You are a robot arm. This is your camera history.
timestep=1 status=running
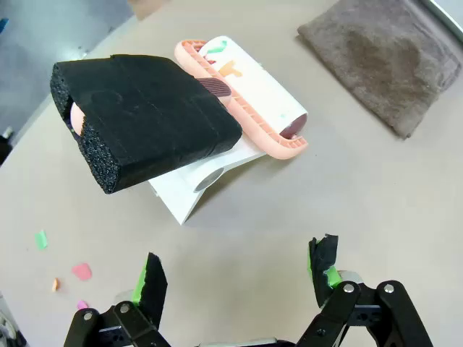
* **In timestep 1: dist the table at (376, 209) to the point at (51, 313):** 40.0 cm
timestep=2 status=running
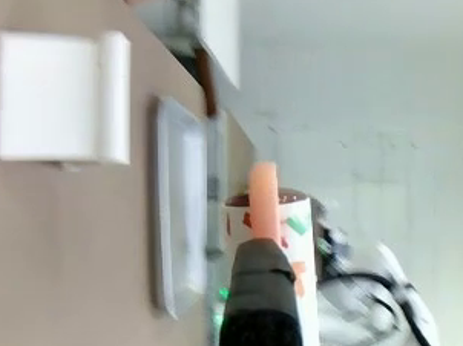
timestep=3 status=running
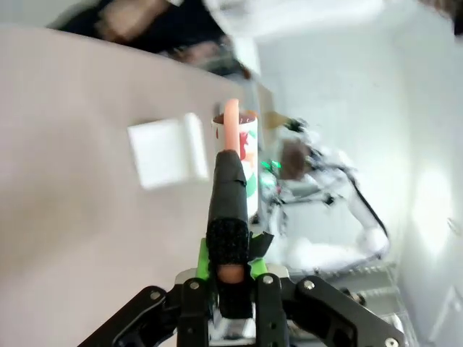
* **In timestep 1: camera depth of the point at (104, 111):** 10.0 cm
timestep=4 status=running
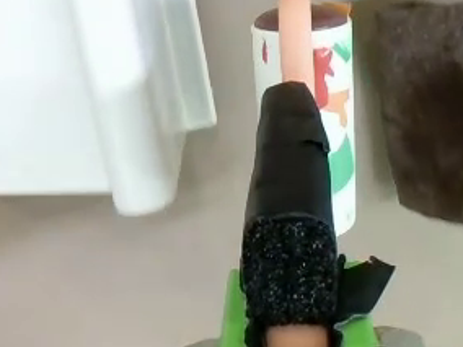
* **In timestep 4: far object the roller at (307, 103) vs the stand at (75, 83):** The stand
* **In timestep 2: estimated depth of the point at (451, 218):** 389.4 cm
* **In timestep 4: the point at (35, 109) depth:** 25.6 cm
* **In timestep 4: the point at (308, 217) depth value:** 12.5 cm
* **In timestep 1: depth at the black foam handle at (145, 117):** 11.3 cm
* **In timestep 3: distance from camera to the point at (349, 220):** 378.7 cm
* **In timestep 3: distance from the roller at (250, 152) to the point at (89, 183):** 21.9 cm
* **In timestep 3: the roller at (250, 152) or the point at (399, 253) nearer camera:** The roller at (250, 152)
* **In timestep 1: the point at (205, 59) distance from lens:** 18.7 cm
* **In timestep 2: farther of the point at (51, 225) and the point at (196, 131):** The point at (196, 131)
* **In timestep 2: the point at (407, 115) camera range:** 401.0 cm
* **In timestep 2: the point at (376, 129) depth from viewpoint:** 402.8 cm
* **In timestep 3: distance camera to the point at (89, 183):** 30.4 cm
